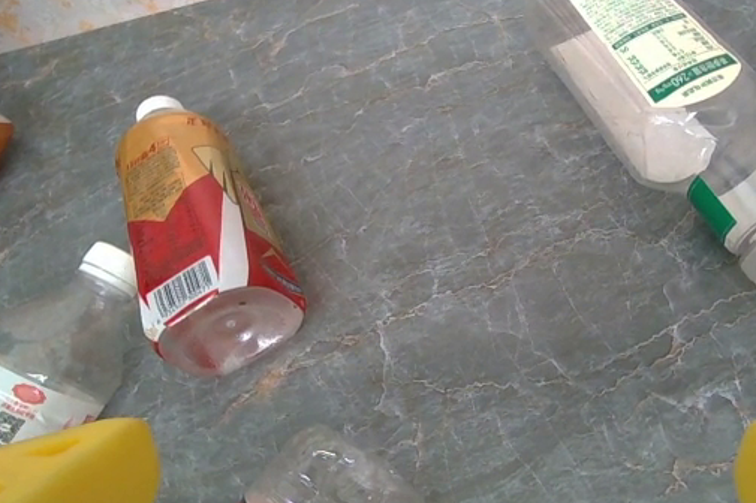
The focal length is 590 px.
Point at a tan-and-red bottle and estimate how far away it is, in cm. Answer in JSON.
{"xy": [220, 292], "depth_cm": 25.3}
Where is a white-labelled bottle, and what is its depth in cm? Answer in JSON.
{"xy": [672, 98], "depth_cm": 24.7}
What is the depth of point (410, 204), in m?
0.331
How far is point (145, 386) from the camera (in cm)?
31.2
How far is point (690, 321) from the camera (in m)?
0.258
